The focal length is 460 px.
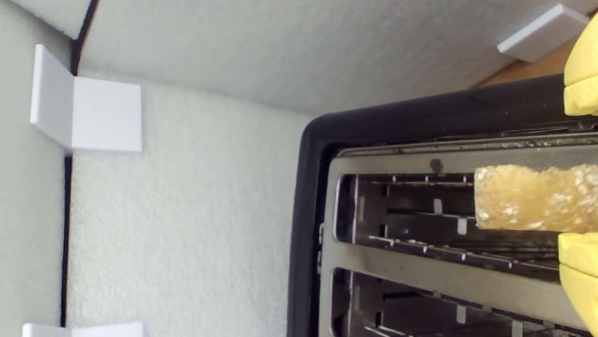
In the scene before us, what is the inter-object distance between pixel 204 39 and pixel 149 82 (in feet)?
0.283

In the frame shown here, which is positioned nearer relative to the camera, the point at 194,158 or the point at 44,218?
the point at 44,218

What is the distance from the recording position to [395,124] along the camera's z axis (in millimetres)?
335

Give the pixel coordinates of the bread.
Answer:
[548,198]

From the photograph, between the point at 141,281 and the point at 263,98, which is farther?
the point at 263,98

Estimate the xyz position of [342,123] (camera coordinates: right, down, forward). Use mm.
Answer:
(36, -37, 379)

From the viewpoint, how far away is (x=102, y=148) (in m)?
0.432

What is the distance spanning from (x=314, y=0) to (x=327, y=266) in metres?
0.231

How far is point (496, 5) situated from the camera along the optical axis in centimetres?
43.5

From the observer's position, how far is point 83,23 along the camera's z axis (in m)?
0.414

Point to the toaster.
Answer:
(430, 280)

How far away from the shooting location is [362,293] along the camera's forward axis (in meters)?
0.372

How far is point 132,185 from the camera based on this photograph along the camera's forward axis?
436 millimetres

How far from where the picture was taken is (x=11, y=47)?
1.233 feet

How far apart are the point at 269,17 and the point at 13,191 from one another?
9.89 inches

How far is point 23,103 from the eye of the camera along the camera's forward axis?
376 millimetres

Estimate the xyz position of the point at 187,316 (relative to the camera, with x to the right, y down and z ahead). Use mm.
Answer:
(-100, 133, 415)

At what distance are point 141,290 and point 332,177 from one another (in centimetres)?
19.4
